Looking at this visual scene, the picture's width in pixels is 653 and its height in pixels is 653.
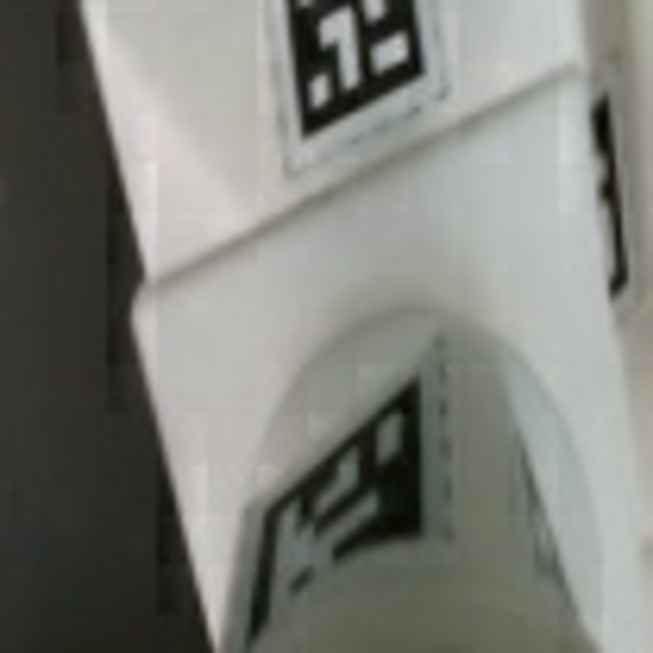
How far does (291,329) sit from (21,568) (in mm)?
103

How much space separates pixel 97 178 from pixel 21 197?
0.014 m

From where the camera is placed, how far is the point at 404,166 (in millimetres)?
117

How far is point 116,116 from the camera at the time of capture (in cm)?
17.0

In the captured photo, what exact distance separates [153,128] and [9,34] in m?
0.031

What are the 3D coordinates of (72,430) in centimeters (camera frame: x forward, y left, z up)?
(19.5, 4.9, -1.1)

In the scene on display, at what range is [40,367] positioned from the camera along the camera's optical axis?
7.56 inches

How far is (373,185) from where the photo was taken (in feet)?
0.384

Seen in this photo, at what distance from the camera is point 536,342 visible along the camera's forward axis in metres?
0.119

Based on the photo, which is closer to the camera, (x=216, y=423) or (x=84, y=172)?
(x=216, y=423)

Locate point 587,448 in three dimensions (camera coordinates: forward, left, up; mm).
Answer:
(122, -32, -9)

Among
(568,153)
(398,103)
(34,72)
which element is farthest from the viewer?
(34,72)

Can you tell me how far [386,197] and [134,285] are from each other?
0.274 feet

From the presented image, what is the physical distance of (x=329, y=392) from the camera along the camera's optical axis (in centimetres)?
12.0

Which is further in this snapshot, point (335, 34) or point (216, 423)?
point (335, 34)

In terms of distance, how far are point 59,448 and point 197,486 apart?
0.080 metres

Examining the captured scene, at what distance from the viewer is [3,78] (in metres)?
0.181

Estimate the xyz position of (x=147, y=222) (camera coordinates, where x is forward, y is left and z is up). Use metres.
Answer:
(0.172, 0.030, 0.010)

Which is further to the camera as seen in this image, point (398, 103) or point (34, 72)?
point (34, 72)

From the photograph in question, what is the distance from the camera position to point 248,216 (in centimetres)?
16.0

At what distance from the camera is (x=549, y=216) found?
4.57 inches

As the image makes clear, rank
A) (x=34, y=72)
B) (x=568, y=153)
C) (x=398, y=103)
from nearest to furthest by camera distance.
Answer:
(x=568, y=153) → (x=398, y=103) → (x=34, y=72)

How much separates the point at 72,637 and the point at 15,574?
1.3 centimetres
